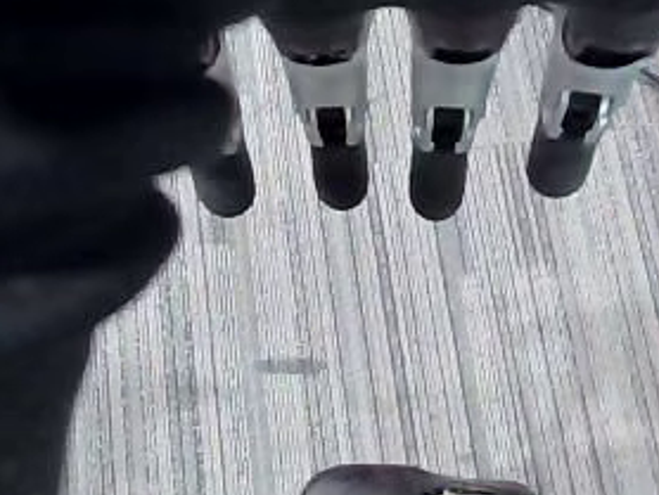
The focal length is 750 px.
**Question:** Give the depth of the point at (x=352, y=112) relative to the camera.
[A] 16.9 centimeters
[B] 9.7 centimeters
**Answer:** A

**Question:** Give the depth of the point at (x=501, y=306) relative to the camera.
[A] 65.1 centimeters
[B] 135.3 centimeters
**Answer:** A

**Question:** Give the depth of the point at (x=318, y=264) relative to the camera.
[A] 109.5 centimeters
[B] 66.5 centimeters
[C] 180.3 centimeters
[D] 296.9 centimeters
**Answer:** B

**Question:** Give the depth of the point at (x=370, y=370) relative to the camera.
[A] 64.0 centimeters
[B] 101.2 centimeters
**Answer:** A

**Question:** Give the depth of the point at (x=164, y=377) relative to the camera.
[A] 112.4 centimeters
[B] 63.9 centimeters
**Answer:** B

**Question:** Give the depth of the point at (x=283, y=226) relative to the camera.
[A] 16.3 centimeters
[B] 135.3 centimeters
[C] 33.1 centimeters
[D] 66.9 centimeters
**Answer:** D

